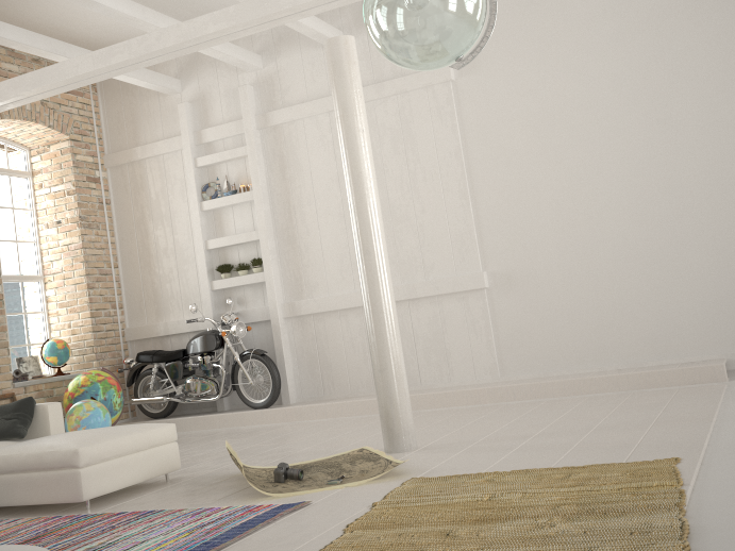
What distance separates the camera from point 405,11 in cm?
367

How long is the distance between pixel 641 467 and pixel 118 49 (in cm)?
545

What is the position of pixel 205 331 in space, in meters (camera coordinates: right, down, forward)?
(-1.87, 0.65, 10.86)

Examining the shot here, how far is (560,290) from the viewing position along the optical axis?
9.86m

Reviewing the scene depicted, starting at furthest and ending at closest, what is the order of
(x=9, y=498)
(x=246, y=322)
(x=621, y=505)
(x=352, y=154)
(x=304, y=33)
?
(x=246, y=322) → (x=304, y=33) → (x=352, y=154) → (x=9, y=498) → (x=621, y=505)

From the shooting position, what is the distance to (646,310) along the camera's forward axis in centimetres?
957

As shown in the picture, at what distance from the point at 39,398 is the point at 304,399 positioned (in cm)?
295

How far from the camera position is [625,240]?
31.6 ft

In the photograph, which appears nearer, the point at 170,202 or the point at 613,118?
the point at 613,118

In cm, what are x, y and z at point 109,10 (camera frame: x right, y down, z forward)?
(-235, -242, 837)

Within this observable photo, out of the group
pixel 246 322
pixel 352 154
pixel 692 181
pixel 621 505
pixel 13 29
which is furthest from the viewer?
pixel 246 322

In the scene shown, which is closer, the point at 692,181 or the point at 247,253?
the point at 692,181

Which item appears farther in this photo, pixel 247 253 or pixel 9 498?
pixel 247 253

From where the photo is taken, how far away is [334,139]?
35.2 ft

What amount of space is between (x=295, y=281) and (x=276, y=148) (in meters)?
1.58

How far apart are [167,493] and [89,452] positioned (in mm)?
650

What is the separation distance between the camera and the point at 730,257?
929 cm

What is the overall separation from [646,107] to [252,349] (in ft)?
15.8

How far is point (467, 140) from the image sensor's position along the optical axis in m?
10.2

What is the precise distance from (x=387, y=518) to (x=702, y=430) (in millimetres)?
2558

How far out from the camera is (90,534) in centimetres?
515

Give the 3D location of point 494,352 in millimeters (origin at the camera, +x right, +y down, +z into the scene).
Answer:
(1296, 794, 10089)

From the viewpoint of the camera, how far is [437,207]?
406 inches
